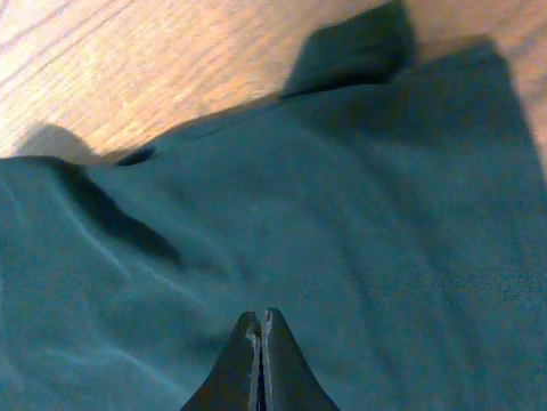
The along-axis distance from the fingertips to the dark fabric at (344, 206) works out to 11 cm.
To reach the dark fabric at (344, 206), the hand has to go right.
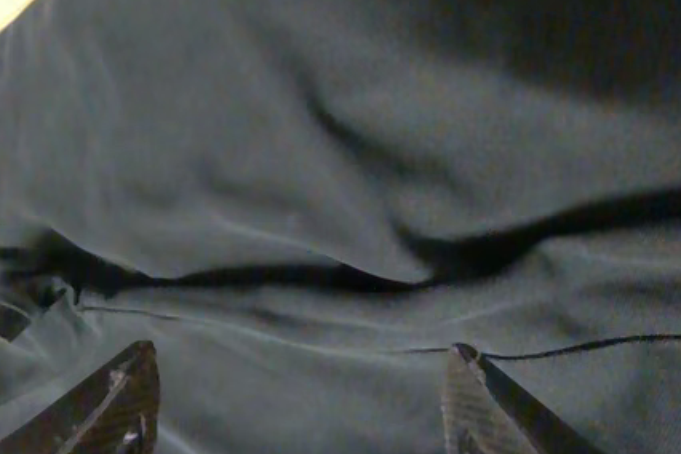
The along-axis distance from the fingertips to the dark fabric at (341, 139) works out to 11 cm.
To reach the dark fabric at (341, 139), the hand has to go right.
